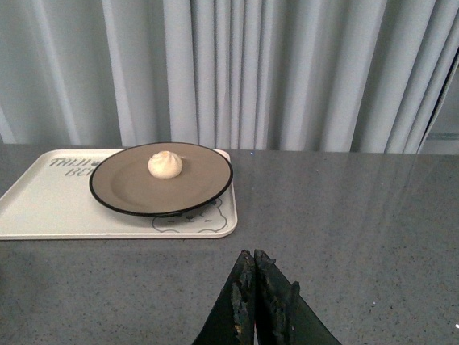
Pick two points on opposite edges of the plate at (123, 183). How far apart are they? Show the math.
True span ~ 22.4 cm
Opposite edges: (89, 179), (231, 179)
Span in pixels = 231 - 89 = 142 px
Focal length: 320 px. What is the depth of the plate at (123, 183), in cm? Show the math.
Depth = focal length * true span / span in pixels = 320 * 22.4 / 142 = 50.5 cm
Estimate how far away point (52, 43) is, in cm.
58.1
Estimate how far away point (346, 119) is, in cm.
67.4
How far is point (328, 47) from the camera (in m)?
0.61
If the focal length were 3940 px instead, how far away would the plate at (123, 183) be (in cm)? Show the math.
Depth = focal length * true span / span in pixels = 3940 * 22.4 / 142 = 621.5 cm
